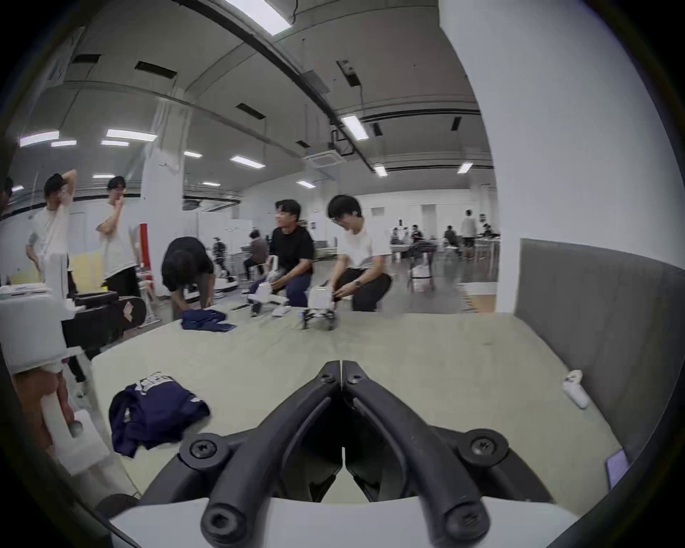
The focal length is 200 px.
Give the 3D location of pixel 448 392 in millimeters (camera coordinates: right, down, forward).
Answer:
(278, 308, 427)

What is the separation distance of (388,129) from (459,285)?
687.9cm

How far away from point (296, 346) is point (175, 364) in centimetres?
51.0

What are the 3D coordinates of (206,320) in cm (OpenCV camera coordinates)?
(-76.4, 25.8, 95.5)

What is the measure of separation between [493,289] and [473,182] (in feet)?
21.797

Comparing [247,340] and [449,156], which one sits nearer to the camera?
[247,340]

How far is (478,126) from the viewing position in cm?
525.1

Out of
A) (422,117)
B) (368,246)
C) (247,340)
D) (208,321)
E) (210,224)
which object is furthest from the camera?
(422,117)

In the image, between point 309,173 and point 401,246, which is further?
point 309,173

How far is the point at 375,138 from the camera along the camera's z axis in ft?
23.697

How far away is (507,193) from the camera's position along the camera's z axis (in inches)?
37.11

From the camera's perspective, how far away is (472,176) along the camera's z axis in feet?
22.211

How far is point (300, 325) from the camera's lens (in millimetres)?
955

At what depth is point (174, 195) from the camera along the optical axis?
3.292 metres

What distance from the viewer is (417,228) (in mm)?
7815

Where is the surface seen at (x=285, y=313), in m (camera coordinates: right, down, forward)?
(-0.328, 0.224, 1.130)

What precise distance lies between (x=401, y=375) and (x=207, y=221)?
5.658 metres

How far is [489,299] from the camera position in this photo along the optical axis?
7.366ft

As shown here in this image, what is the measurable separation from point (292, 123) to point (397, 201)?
5163 mm

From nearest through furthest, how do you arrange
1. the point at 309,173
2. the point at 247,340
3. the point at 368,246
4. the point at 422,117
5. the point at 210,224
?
the point at 247,340 → the point at 368,246 → the point at 210,224 → the point at 422,117 → the point at 309,173

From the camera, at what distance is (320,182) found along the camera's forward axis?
872.5 cm

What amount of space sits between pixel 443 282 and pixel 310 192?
7593 mm

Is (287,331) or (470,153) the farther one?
(470,153)
